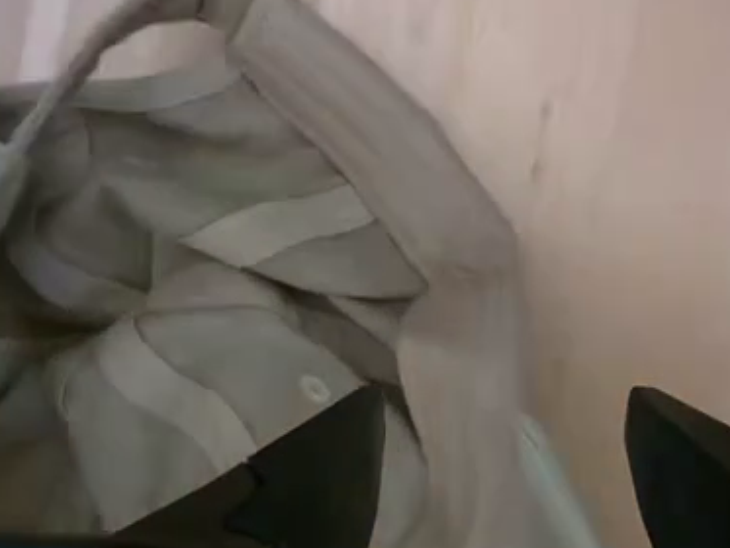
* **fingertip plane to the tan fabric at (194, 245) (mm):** 78
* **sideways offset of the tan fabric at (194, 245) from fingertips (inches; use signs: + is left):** 3.3
